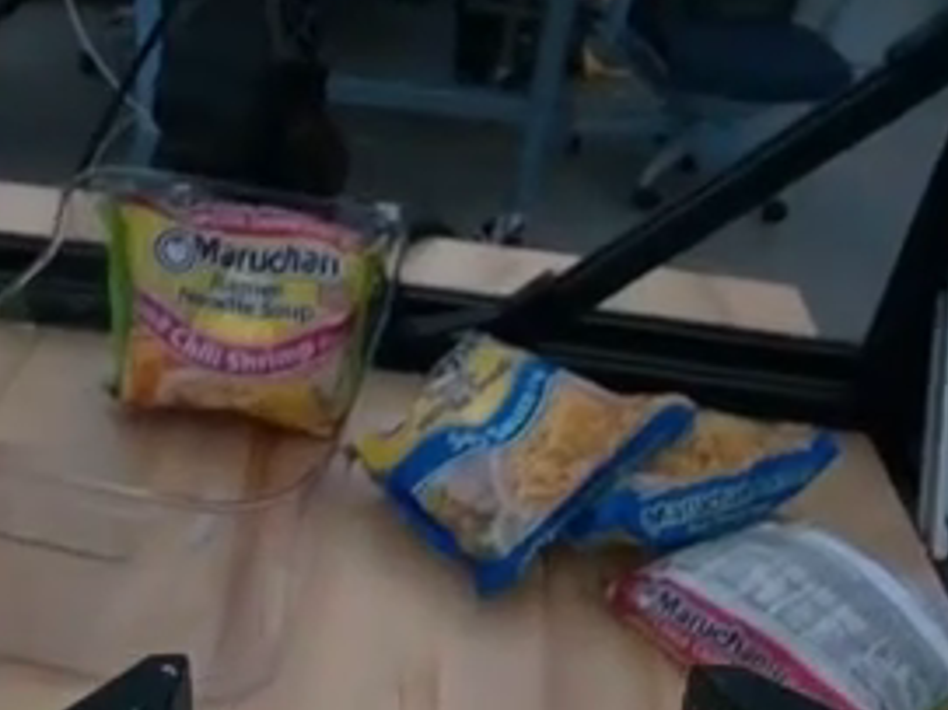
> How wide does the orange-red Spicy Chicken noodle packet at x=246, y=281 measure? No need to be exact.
0.13 m
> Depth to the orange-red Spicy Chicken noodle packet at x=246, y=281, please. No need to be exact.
0.52 m
